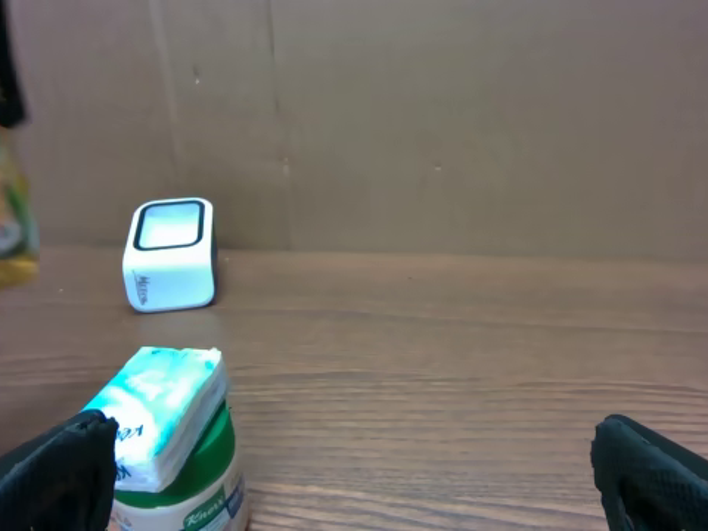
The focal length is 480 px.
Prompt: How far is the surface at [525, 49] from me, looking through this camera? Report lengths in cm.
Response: 51.1 cm

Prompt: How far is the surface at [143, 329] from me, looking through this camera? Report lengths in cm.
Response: 48.7 cm

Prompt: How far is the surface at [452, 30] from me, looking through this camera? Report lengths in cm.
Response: 51.4 cm

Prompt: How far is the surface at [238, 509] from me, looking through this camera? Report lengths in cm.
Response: 26.6 cm

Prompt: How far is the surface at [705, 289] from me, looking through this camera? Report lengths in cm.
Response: 51.6 cm

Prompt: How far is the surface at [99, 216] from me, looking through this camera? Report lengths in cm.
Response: 69.1 cm

